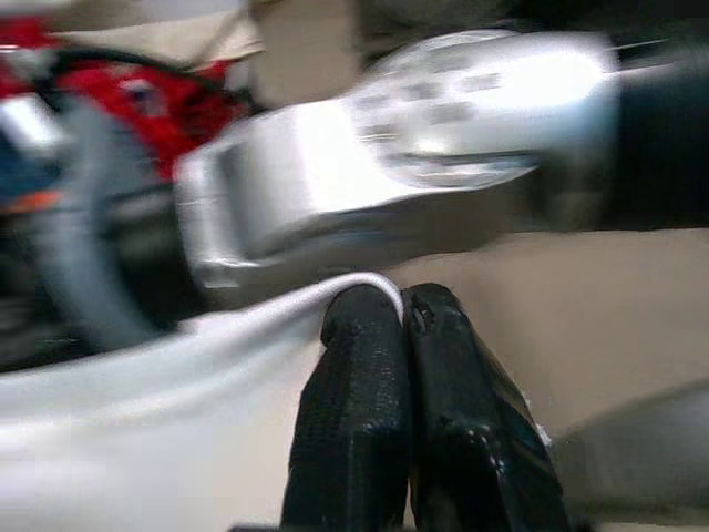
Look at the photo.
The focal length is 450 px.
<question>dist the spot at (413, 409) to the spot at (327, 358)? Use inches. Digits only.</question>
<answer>0.6</answer>
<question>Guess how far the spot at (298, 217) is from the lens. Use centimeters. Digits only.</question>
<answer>11.0</answer>
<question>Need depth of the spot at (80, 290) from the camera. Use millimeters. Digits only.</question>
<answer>109</answer>
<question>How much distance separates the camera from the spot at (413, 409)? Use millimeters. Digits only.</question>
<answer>64</answer>
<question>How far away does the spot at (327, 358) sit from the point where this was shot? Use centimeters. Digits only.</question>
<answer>6.9</answer>
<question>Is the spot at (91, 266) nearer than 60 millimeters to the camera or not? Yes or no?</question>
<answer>no</answer>
